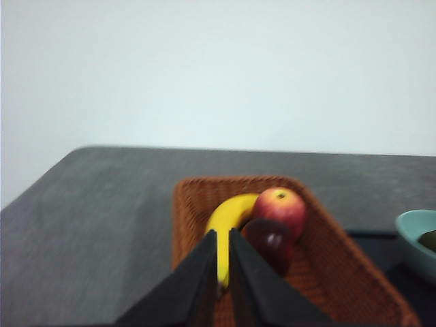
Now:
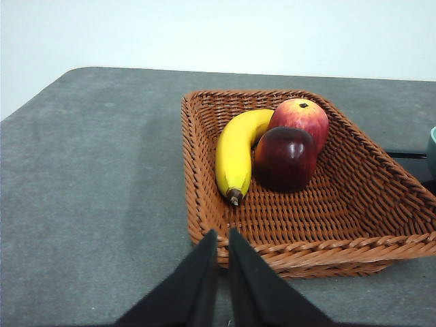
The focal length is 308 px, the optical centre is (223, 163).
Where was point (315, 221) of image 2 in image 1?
hidden
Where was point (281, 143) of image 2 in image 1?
[261, 235]
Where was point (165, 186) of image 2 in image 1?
[155, 272]
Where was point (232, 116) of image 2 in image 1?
[220, 201]
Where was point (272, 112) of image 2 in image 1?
[256, 196]
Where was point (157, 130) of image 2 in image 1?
[151, 211]
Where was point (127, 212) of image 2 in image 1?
[118, 302]
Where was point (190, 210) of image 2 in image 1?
hidden
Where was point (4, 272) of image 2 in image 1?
out of view
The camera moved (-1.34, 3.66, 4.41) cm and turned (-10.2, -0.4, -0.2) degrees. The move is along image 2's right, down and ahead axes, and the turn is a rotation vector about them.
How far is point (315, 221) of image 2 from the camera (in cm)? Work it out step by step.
Match in image 1: hidden, so can't triangulate
Estimated depth ≈ 28.8 cm
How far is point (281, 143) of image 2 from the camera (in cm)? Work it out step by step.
Match in image 1: (261, 235)
Lens distortion: small
Without the rotation = (261, 235) rotated by (10.2, 0.4, 0.2) degrees = (262, 179)
Disparity in y = 179 - 143 = 36 px
Pixels from centre = 179 - 163 = 16 px
Depth = (focal length * move down - pixels from centre * move ahead) / disparity = (308 * 3.66 - 16 * 4.41) / 36 = (1127.28 - 70.56) / 36 = 1056.72 / 36 = 29.4 cm
